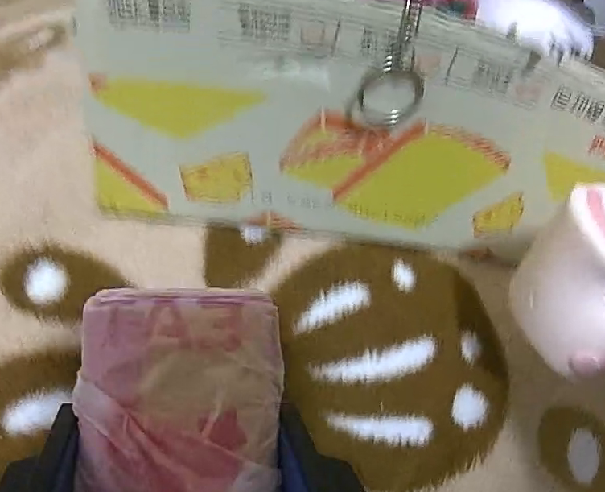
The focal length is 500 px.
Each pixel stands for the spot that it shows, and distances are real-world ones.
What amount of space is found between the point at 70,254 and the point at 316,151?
10.8 cm

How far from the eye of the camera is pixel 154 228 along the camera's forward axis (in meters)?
0.205

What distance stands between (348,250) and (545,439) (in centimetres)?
12.7

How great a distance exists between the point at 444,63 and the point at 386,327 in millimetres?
109

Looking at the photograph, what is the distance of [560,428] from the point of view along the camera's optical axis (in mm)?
200

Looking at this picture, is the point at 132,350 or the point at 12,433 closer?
the point at 132,350

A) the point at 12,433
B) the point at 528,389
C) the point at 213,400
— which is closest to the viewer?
the point at 213,400

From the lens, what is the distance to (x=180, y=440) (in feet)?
0.309

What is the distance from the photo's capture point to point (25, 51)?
298 mm

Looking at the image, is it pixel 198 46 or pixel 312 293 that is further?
pixel 312 293

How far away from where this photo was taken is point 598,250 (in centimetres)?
14.1

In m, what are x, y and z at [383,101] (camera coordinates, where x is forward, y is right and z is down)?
(0.167, 0.030, -0.049)

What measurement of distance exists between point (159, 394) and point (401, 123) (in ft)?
0.416

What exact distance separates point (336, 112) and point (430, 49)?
4.0 cm

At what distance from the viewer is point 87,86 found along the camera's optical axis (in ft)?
0.500

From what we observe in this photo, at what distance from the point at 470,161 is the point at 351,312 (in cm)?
7.9

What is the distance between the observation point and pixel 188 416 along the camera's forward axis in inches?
3.81

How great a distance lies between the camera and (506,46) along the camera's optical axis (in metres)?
0.148

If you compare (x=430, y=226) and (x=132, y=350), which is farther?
(x=430, y=226)

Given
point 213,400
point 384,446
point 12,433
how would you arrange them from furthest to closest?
1. point 384,446
2. point 12,433
3. point 213,400

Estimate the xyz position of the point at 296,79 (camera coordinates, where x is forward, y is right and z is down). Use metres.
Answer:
(0.158, 0.000, -0.055)

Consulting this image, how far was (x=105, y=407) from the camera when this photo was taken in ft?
0.309

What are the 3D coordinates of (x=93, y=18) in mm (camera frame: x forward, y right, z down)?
(132, -60, -72)
